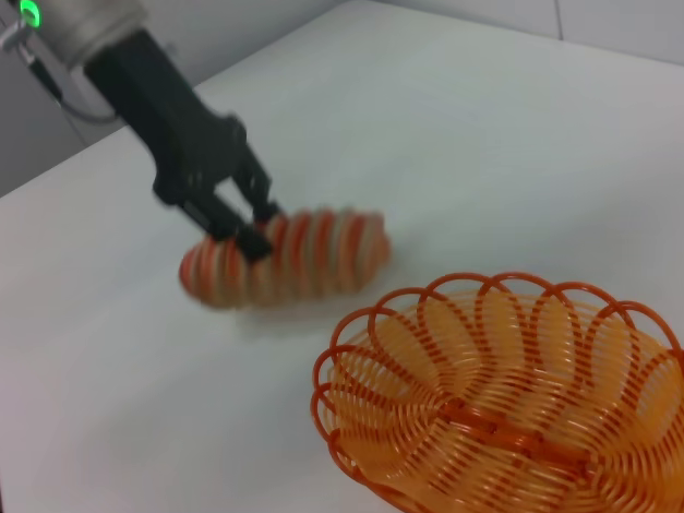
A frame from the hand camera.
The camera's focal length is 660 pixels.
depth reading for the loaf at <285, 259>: 0.518 m.
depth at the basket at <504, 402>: 0.424 m.
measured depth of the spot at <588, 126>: 0.619 m.
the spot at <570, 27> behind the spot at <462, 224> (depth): 0.149 m.
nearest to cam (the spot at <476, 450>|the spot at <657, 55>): The spot at <476, 450>.
